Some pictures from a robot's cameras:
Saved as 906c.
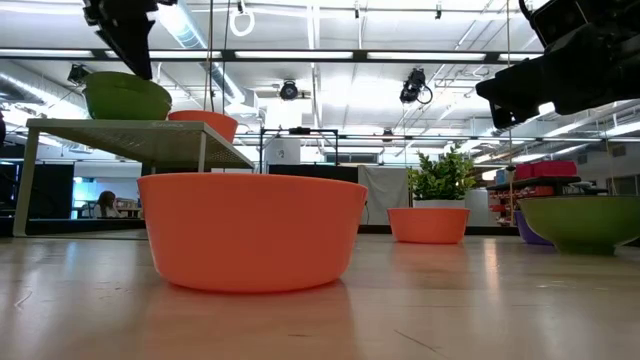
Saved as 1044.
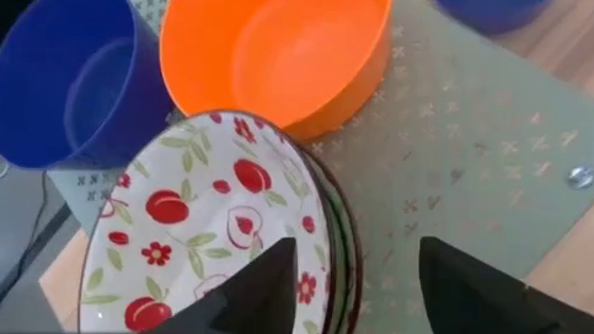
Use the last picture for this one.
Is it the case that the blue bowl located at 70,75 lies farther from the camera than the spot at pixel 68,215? no
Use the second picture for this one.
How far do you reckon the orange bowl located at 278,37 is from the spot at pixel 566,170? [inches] 6.5
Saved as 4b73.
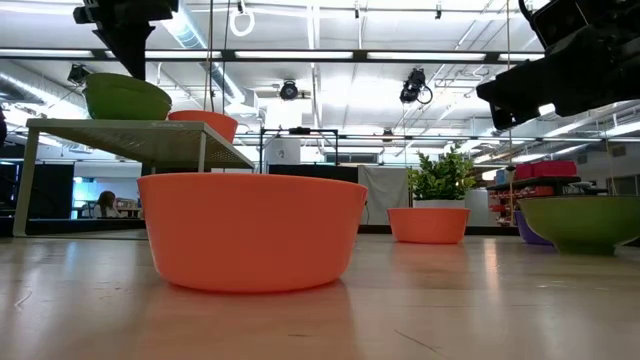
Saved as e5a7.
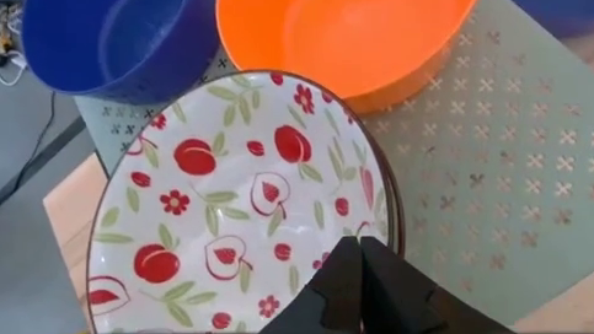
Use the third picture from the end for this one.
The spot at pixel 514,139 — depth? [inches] 6.8
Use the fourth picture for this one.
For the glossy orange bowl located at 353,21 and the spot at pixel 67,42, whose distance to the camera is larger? spot at pixel 67,42
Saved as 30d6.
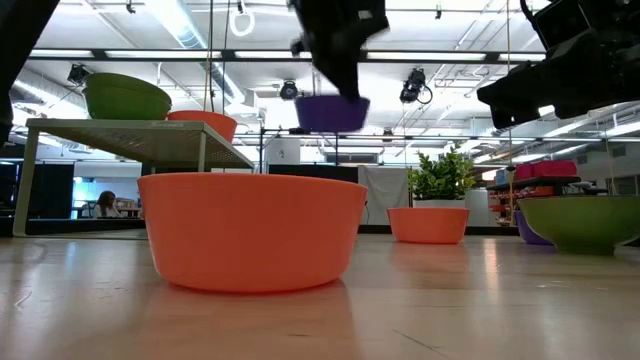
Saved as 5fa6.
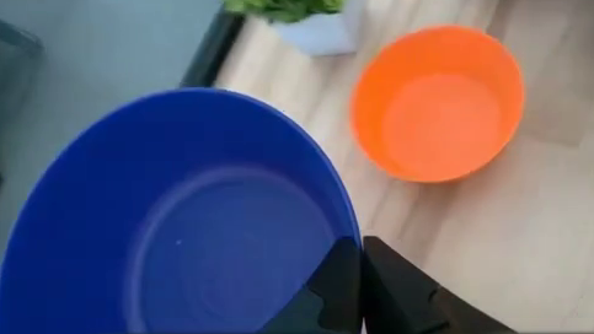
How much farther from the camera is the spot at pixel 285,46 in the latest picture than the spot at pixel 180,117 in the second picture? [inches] 6.4
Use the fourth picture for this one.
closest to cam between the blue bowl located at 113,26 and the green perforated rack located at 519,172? green perforated rack
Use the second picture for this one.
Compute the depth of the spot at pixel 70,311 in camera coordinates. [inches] 18.4
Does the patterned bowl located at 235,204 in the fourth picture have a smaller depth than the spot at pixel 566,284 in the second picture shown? yes
